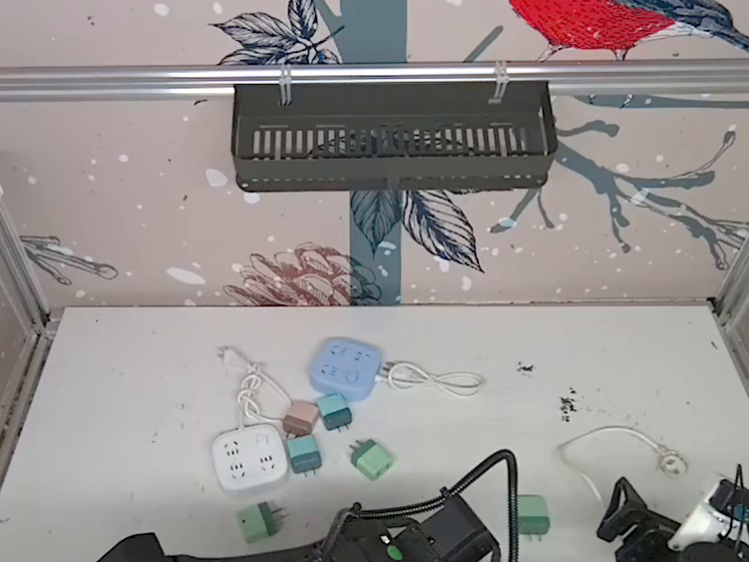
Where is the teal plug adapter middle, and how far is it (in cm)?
(305, 455), 102.4 cm
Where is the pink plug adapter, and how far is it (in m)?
(302, 413), 1.080 m
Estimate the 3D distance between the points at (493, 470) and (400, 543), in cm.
11.3
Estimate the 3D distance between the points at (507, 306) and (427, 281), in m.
0.150
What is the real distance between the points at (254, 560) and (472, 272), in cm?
80.9
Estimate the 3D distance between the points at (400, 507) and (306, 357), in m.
0.513
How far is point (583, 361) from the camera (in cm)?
115.8
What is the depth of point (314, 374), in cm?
112.5
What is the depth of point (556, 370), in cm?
115.2
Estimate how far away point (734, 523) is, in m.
0.714
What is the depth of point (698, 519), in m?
0.745
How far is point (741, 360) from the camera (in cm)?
122.1
